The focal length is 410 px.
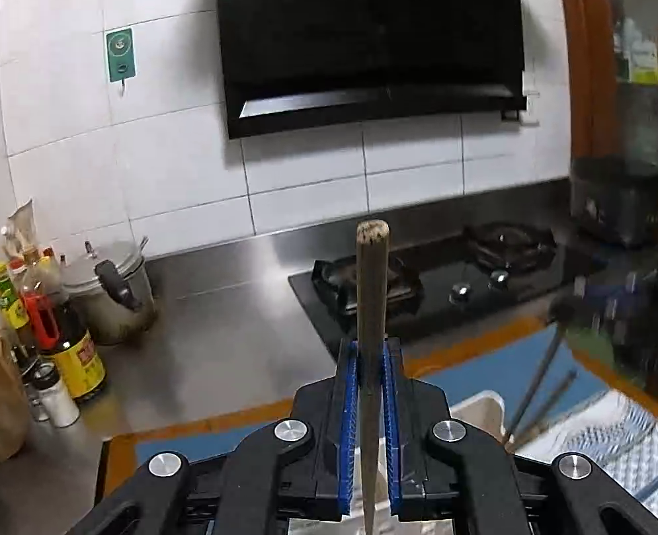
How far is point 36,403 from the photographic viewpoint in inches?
22.98

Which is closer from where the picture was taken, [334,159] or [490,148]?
[334,159]

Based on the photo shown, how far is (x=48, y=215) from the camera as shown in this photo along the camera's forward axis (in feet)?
2.940

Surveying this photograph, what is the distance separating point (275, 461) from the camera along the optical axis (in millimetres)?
72

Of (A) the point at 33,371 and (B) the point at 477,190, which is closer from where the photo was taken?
(A) the point at 33,371

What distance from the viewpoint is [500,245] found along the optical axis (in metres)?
1.013

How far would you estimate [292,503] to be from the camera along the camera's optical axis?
0.226 feet

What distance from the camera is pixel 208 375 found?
72.6 cm

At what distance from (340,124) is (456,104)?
342mm

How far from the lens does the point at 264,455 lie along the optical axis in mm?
74

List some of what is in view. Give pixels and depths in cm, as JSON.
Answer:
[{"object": "white slotted utensil basket", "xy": [483, 407], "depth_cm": 36.0}, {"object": "range hood", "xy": [367, 12], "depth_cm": 87.4}, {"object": "wooden chopstick", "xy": [370, 321], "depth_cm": 10.4}]

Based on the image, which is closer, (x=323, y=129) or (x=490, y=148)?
(x=323, y=129)

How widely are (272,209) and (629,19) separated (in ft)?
4.451

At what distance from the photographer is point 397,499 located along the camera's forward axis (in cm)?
6.7

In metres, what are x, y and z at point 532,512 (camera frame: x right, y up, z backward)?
(0.039, -0.050, -0.063)

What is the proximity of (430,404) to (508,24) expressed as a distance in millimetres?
1274

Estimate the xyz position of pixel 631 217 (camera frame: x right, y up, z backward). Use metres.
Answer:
(0.841, 0.131, -0.908)

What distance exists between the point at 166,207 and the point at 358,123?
55.9cm
